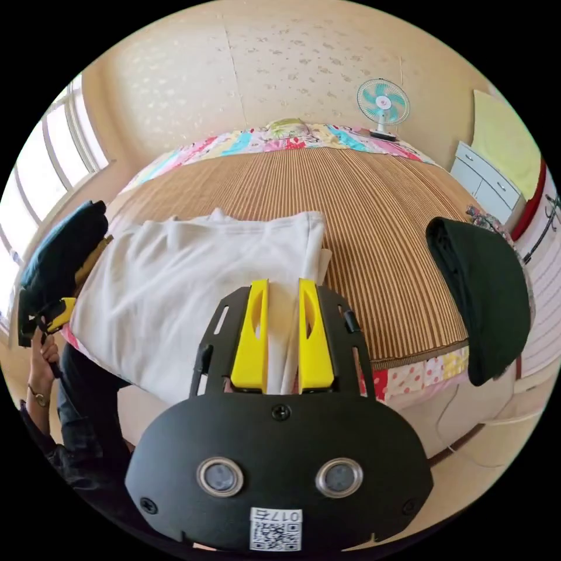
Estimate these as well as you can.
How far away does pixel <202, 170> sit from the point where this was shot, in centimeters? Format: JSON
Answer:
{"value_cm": 58.8}
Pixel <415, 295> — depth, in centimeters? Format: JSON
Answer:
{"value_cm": 23.2}
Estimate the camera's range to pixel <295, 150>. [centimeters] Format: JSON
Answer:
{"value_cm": 63.1}
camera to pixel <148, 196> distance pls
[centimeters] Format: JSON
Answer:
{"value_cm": 55.4}
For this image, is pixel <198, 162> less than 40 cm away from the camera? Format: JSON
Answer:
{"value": false}
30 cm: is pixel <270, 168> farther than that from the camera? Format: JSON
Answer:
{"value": true}
